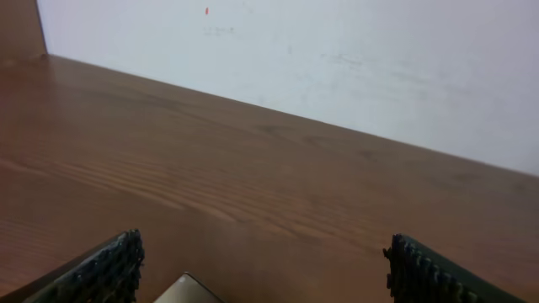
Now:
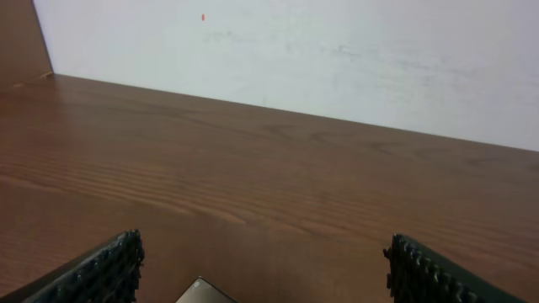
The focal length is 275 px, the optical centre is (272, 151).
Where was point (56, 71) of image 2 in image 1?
[50, 52]
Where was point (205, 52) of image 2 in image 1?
[205, 47]
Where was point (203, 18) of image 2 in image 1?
[206, 12]
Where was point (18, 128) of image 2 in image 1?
[7, 107]
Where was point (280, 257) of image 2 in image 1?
[267, 257]
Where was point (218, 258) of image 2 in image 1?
[205, 255]
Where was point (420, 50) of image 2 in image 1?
[418, 64]
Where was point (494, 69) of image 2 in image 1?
[486, 89]
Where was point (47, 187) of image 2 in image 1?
[35, 170]
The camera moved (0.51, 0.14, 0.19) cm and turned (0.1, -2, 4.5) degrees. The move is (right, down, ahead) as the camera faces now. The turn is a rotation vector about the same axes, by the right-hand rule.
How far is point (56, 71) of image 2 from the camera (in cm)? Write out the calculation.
In image 1: (50, 52)
Lens distortion: small
With the camera's turn undone = (50, 52) rotated by (-0.1, 2, -4.5) degrees = (59, 72)
Disparity in x = 59 - 56 = 3 px, too small to triangulate
Depth by eye ≈ 61.5 cm
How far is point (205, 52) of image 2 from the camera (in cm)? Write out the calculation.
In image 1: (205, 47)
Lens distortion: small
With the camera's turn undone = (205, 47) rotated by (-0.1, 2, -4.5) degrees = (207, 54)
Disparity in x = 207 - 205 = 2 px, too small to triangulate
Depth by eye ≈ 56.8 cm
